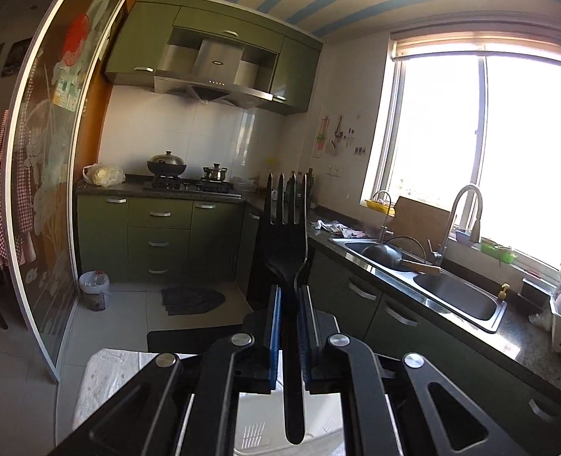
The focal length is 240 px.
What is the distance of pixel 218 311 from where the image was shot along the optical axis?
1.691 meters

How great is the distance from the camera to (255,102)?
187.5cm

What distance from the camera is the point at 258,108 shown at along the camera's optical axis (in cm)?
220.7

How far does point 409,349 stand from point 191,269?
1.625m

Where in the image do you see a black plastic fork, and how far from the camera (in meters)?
(288, 228), 0.134 meters

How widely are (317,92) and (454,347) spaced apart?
2.148 m

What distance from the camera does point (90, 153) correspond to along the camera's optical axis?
55.82 inches

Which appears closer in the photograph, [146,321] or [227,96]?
[146,321]

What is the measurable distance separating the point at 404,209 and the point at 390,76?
102.2 centimetres

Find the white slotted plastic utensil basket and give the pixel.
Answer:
(289,448)

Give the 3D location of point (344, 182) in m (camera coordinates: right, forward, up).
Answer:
(0.470, 1.733, 0.343)

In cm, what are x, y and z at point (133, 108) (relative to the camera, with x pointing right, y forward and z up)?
(-128.7, 163.0, 104.8)

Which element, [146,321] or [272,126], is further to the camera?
[272,126]

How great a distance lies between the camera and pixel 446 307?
58.7 centimetres

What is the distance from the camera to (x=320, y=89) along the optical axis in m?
1.918

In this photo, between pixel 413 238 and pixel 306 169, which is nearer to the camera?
pixel 413 238

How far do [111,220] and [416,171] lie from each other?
6.737 feet

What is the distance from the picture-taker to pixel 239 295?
1.942 meters

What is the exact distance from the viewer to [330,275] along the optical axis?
99.2 centimetres
